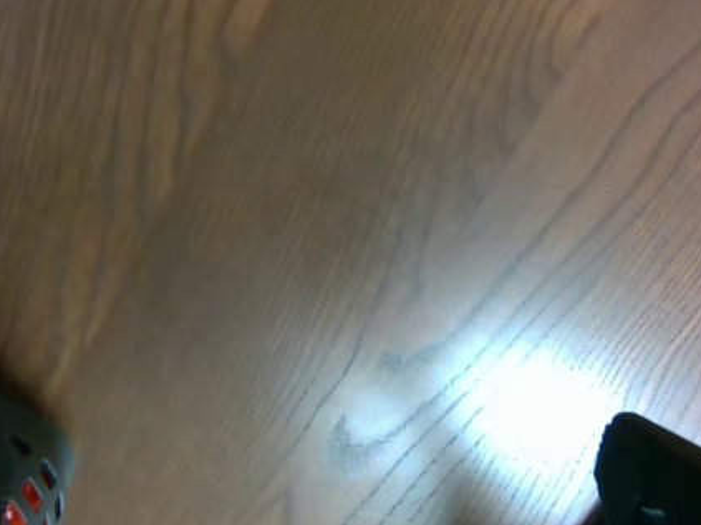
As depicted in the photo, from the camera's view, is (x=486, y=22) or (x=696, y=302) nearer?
(x=486, y=22)

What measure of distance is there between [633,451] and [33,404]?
40.7 cm

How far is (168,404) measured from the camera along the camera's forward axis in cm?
37.7

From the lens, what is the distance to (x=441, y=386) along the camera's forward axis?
38.3 cm

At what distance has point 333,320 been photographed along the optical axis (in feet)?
1.210

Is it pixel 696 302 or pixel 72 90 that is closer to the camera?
pixel 72 90

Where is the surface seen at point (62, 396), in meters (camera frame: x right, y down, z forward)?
(-0.209, 0.098, 0.373)

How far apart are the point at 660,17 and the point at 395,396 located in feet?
0.956

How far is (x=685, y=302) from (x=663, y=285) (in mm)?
20

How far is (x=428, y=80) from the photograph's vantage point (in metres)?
0.338

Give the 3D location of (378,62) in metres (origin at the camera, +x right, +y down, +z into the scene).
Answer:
(0.017, -0.124, 0.334)

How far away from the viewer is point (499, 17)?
332 millimetres

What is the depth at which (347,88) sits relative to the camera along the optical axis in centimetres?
33.7

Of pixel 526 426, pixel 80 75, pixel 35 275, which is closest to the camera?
pixel 80 75

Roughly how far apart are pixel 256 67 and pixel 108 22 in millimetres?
95

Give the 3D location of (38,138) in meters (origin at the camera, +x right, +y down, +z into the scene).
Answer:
(-0.203, -0.081, 0.334)

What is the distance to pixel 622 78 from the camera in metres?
0.344

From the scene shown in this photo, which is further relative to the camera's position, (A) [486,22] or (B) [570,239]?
(B) [570,239]

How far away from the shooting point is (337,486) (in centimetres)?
39.7

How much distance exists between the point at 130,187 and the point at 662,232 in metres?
0.350

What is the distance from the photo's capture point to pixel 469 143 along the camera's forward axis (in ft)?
1.141

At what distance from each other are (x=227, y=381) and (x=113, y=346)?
8.4 cm

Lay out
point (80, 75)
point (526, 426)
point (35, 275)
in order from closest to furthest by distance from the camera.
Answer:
point (80, 75) < point (35, 275) < point (526, 426)
